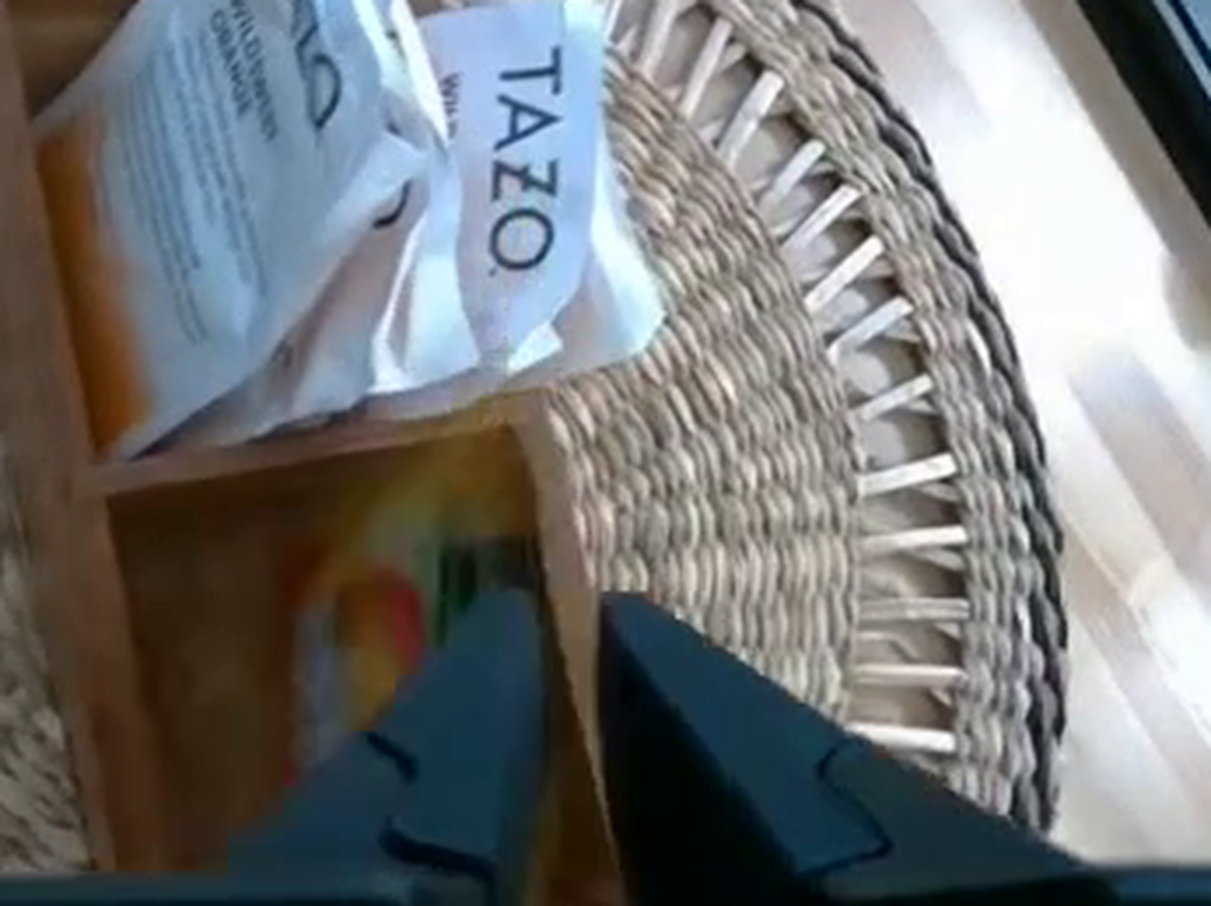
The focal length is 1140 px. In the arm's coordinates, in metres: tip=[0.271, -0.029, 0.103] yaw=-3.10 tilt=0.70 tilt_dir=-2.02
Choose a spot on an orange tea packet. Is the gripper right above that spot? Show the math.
Orange tea packet: at (365, 631)
Going straight down, the gripper lands at: (382, 663)
Offset right in the picture ≈ -0.003 m
Offset up in the picture ≈ 0.005 m
Picture right, in the arm's axes = (cos(yaw), sin(yaw)) = (cos(-3.10), sin(-3.10)) = (-0.999, -0.042)
Picture up, in the arm's axes = (-sin(yaw), cos(yaw)) = (0.042, -0.999)
Move = offset right × picture right + offset up × picture up = -0.003 × (-0.999, -0.042) + 0.005 × (0.042, -0.999) = (0.003, -0.005) m
Goal = tip + move = (0.271, -0.029) + (0.003, -0.005) = (0.274, -0.034) m
Distance to move = √(0.003² + (-0.005)²) = 0.006 m
Lined up (within 0.02 m)? 0.006 < 0.02, so yes
